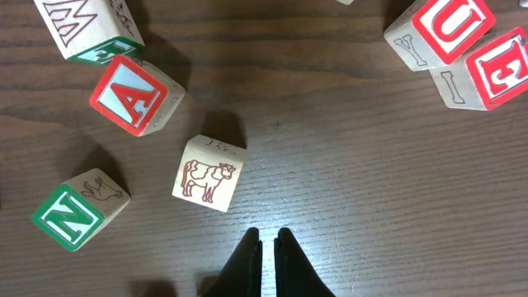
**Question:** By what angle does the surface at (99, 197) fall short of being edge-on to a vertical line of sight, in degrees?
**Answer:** 2°

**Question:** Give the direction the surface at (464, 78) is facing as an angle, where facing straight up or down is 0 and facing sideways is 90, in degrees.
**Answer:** 89°

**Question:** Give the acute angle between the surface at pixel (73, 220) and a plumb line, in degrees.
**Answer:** 87°

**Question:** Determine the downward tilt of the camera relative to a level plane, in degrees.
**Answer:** 79°

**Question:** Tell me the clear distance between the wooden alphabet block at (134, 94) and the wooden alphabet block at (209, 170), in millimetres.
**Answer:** 18 millimetres

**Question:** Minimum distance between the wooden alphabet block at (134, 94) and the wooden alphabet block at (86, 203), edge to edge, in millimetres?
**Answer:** 40 millimetres

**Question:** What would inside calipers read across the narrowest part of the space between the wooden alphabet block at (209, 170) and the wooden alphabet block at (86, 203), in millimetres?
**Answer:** 37 millimetres

